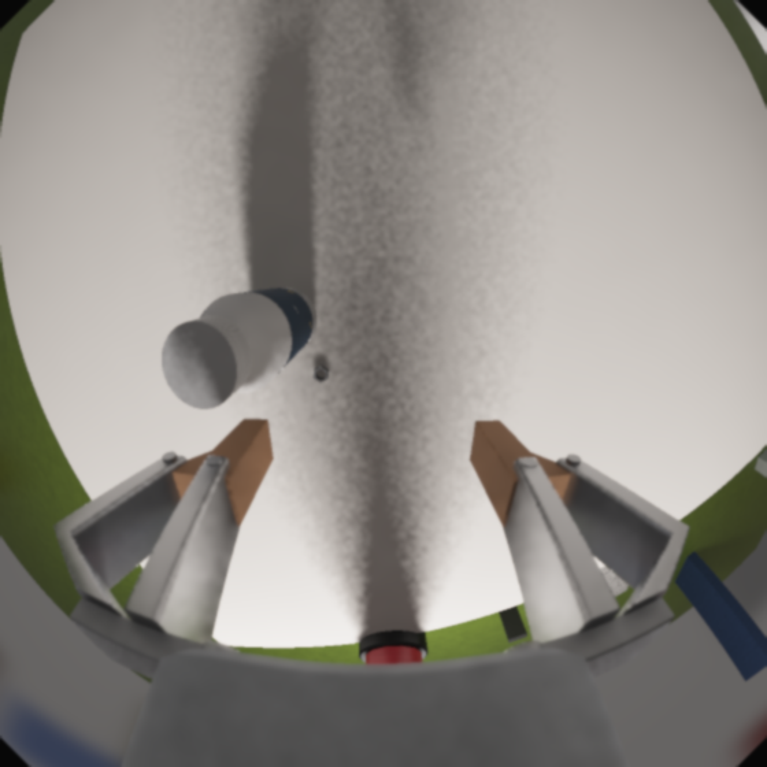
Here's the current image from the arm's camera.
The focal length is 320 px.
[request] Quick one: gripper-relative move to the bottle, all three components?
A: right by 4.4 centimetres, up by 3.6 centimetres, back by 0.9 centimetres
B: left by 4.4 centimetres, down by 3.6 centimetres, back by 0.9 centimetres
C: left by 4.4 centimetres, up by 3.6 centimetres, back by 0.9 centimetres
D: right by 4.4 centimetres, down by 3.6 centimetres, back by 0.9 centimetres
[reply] C: left by 4.4 centimetres, up by 3.6 centimetres, back by 0.9 centimetres
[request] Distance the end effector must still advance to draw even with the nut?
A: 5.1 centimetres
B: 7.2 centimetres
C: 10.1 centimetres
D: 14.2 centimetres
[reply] C: 10.1 centimetres
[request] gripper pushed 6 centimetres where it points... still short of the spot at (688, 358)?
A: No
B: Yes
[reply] B: Yes
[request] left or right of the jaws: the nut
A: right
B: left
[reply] B: left
